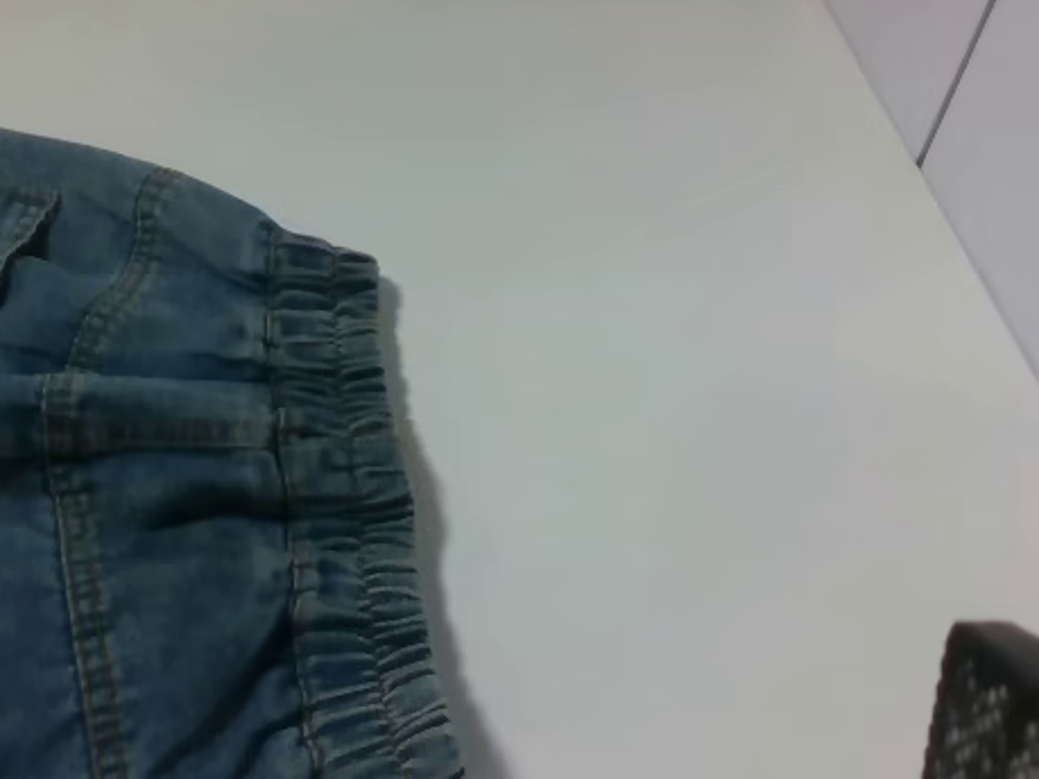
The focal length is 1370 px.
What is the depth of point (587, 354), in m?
0.52
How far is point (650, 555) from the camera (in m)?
0.46
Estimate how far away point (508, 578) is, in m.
0.45
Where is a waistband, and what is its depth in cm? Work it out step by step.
Pixel: (347, 565)
Opposite edges: (290, 546), (412, 524)
Apparent size = √((412 - 290)² + (546 - 524)²) = 124 px
Physical size ≈ 4.0 cm
Depth = focal length · physical size / apparent size = 1370 · 4.0 / 124 = 44.2 cm
